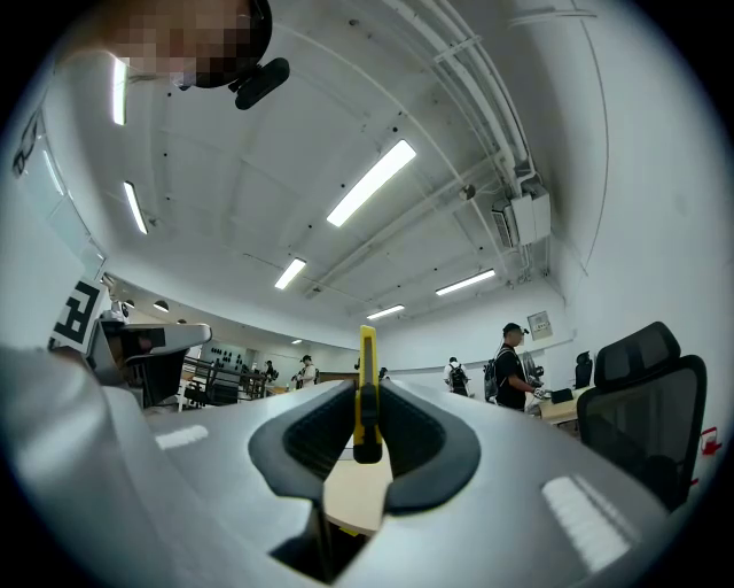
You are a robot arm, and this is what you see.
> The spot at pixel (405,196): more than 6 ft from the lens or not? True or false?
True.
> the depth at the spot at pixel (396,325)?
20.2 ft.
> How far off is the spot at pixel (359,294) from whoever took this picture?
16.9 ft.
> Let me know the depth of the spot at pixel (405,278).
14.0 ft.
> How far from the camera would you say the spot at pixel (460,346) is?
14.2 ft.
> is the spot at pixel (403,347) behind the spot at pixel (486,387) depth-wise
True or false?
True.
> Give me the direct distance from the spot at pixel (359,294) to the spot at pixel (460,346).
10.6 ft.
